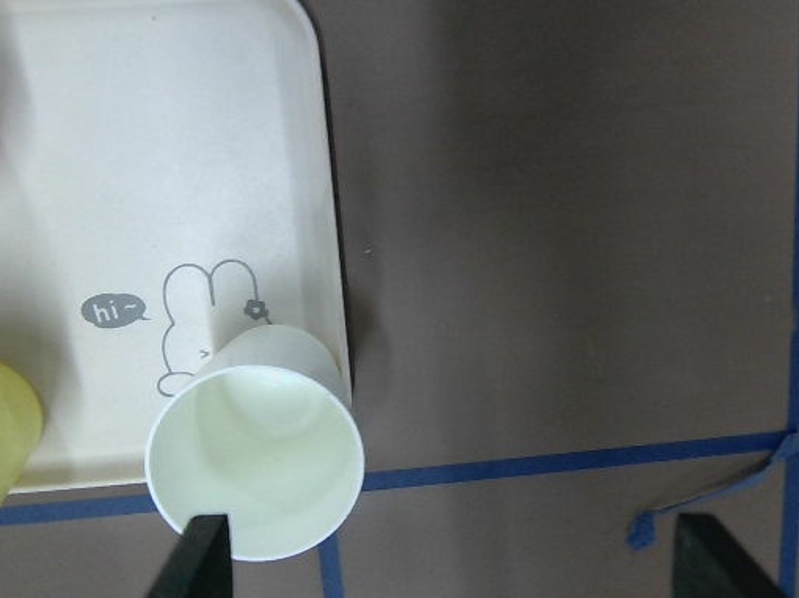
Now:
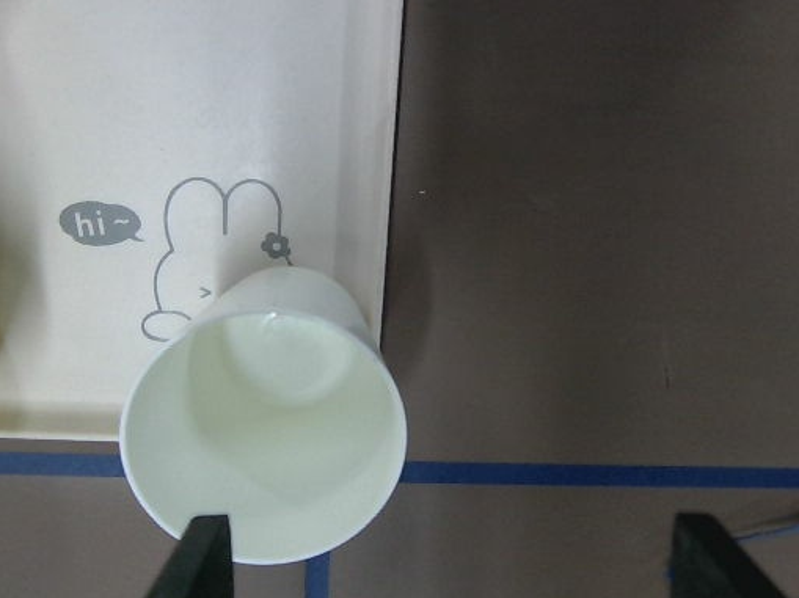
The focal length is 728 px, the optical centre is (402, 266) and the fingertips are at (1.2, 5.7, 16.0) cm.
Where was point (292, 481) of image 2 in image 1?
[287, 495]
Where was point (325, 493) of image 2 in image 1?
[312, 502]
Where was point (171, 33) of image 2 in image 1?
[149, 156]
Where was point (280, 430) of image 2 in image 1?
[278, 457]
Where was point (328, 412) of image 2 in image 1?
[316, 438]
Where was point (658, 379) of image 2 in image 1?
[590, 377]
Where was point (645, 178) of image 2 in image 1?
[549, 216]
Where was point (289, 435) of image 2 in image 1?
[285, 460]
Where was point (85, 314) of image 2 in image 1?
[111, 383]
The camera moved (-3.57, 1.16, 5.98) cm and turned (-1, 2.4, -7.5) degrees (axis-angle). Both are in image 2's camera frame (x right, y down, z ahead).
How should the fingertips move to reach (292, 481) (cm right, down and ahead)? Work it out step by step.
In image 1: (287, 495)
Lens distortion: small
With the camera's turn undone = (287, 495) rotated by (1, -2.4, 7.5) degrees = (228, 464)
Parallax in x = 228 - 292 = -64 px
Pixels from centre = 228 - 402 = -174 px
Depth = (focal length * move right - pixels from centre * move ahead) / parallax = (728 * (-3.57) - (-174) * 5.98) / (-64) = (-2598.96 - (-1040.52)) / (-64) = -1558.44 / (-64) = 24.4 cm
Right of the camera = (x - centre x) * depth / focal length = (292 - 402) * 24.4 / 728 = -3.7 cm
Down from the camera = (y - centre y) * depth / focal length = (481 - 266) * 24.4 / 728 = 7.2 cm
From the fingertips = (right, down, depth) - fingertips = (-3.7, 7.2, 24.4) - (1.2, 5.7, 16.0) = (-4.9, 1.5, 8.4) cm
Between the fingers? no
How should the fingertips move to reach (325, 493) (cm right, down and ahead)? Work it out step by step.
In image 1: (312, 502)
Lens distortion: small
With the camera's turn undone = (312, 502) rotated by (1, -2.4, 7.5) degrees = (252, 474)
Parallax in x = 252 - 325 = -73 px
Pixels from centre = 252 - 402 = -150 px
Depth = (focal length * move right - pixels from centre * move ahead) / parallax = (728 * (-3.57) - (-150) * 5.98) / (-73) = (-2598.96 - (-897)) / (-73) = -1701.96 / (-73) = 23.3 cm
Right of the camera = (x - centre x) * depth / focal length = (325 - 402) * 23.3 / 728 = -2.5 cm
Down from the camera = (y - centre y) * depth / focal length = (493 - 266) * 23.3 / 728 = 7.3 cm
From the fingertips = (right, down, depth) - fingertips = (-2.5, 7.3, 23.3) - (1.2, 5.7, 16.0) = (-3.7, 1.6, 7.3) cm
Between the fingers? no
